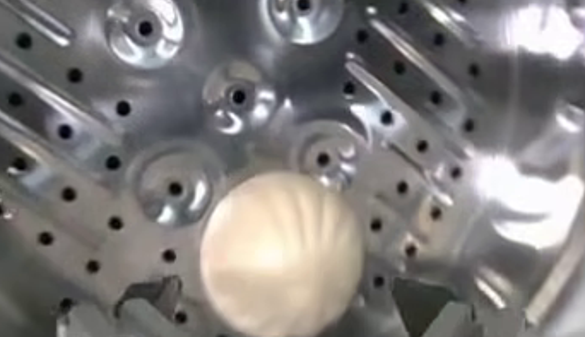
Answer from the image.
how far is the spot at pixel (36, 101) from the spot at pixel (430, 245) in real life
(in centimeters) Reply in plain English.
The spot at pixel (430, 245) and the spot at pixel (36, 101) sit about 20.6 centimeters from each other.
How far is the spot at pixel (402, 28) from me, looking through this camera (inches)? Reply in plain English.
In camera coordinates, the spot at pixel (402, 28) has a depth of 11.4 inches.
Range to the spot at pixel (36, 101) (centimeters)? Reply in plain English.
The distance from the camera to the spot at pixel (36, 101) is 25.7 centimeters.
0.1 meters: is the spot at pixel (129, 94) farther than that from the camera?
Yep
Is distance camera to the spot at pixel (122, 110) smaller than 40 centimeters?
Yep
